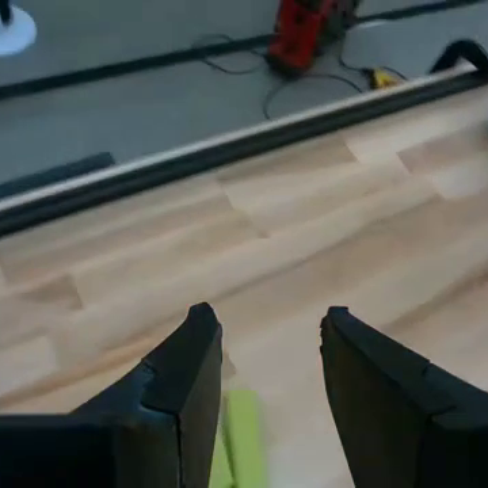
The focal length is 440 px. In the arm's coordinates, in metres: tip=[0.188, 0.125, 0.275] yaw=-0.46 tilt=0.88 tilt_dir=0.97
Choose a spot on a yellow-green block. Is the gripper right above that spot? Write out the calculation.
Yellow-green block: at (243, 426)
Going straight down, the gripper lands at: (186, 444)
Error right in the image ≈ 0.045 m
Error up in the image ≈ 0.013 m
Image right, in the arm's axes = (cos(yaw), sin(yaw)) = (cos(-0.46), sin(-0.46)) = (0.896, -0.444)
Image up, in the arm's axes = (-sin(yaw), cos(yaw)) = (0.444, 0.896)
Move = error right * image right + error up * image up = 0.045 * (0.896, -0.444) + 0.013 * (0.444, 0.896) = (0.046, -0.008) m
Goal = tip + move = (0.188, 0.125) + (0.046, -0.008) = (0.234, 0.117) m
Distance to move = sqrt(0.046^2 + (-0.008)^2) = 0.047 m
Lined up (within 0.02 m)? 0.047 >= 0.02, so no
